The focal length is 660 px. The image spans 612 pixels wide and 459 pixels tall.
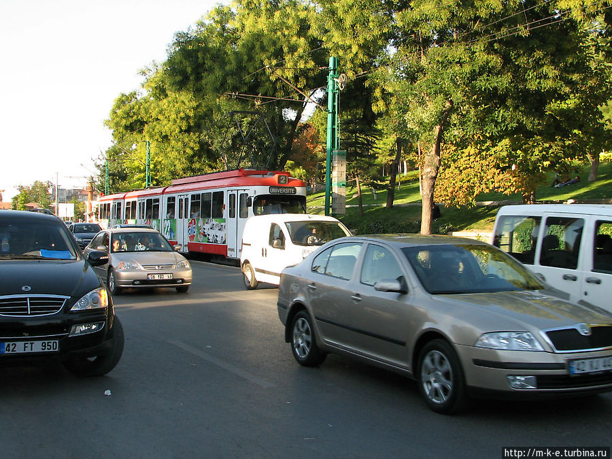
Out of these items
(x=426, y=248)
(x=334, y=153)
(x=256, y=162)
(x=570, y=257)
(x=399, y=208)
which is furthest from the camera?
(x=399, y=208)

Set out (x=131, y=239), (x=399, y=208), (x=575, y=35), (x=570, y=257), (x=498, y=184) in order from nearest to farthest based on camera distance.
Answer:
(x=570, y=257) < (x=131, y=239) < (x=575, y=35) < (x=498, y=184) < (x=399, y=208)

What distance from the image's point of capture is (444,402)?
17.6 feet

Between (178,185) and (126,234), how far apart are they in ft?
49.7

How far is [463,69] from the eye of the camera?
1852 centimetres

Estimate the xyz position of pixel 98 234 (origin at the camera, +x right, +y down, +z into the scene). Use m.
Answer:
(-5.17, 0.12, 16.36)

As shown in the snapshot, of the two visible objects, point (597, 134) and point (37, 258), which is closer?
point (37, 258)

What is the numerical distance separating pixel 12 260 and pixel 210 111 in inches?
1255

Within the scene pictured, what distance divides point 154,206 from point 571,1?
72.4 feet

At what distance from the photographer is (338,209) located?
75.7ft

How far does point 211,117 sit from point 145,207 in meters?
7.20

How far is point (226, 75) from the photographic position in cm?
3394

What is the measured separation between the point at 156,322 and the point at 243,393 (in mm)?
4711

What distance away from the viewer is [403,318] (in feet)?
19.1

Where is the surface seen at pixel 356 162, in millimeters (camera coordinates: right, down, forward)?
(3520, -4630, 45688)

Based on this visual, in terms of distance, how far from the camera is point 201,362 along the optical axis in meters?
7.50

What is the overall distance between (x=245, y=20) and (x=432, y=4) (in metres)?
19.3

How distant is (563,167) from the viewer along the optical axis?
27531mm

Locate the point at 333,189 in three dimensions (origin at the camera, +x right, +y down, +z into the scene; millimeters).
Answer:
(969, -1412, 23141)

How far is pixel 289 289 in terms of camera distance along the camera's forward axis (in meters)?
7.80

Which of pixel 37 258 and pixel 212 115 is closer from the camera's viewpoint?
pixel 37 258

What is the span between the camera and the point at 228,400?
5879 millimetres

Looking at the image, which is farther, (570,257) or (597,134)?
(597,134)
